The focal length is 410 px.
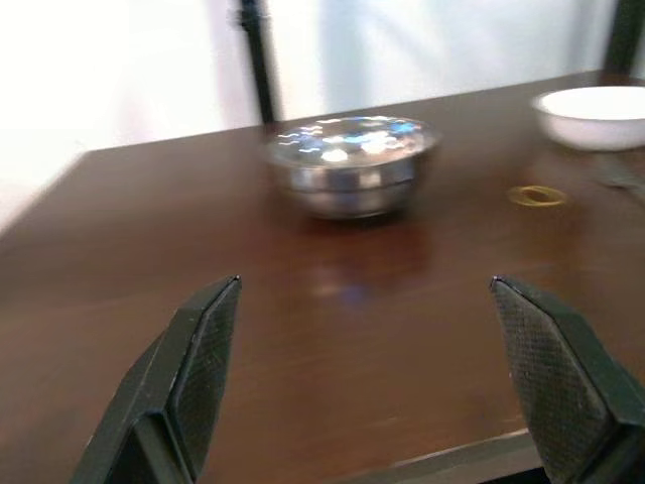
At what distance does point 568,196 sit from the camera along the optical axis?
0.38 m

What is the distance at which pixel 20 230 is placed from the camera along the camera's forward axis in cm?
44.5

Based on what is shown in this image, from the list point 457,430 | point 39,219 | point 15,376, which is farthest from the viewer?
point 39,219

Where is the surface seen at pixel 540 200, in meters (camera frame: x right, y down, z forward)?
(0.203, -0.035, 0.380)

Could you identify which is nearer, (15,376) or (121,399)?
(121,399)

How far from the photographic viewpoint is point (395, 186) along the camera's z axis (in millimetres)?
354

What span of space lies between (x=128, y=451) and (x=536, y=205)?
1.273 feet

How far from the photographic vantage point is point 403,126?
0.40 metres

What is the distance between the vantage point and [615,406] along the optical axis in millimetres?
65

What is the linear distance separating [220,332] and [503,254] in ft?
0.91

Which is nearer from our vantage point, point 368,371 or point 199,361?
point 199,361

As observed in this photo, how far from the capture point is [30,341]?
288 mm

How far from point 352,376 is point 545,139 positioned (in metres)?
0.43

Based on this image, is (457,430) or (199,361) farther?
(457,430)

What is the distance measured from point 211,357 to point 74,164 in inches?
26.49

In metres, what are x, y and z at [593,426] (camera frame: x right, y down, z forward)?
(0.045, 0.031, 0.068)

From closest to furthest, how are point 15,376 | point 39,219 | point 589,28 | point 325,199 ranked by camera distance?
point 15,376
point 325,199
point 39,219
point 589,28

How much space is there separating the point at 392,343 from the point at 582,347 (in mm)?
179

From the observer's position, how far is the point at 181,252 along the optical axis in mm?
369

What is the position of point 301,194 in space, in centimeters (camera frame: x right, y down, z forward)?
(-1.8, -3.7, 35.1)

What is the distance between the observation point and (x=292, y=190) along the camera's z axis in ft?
1.16

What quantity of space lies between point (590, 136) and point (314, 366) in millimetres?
404

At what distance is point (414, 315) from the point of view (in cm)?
26.8
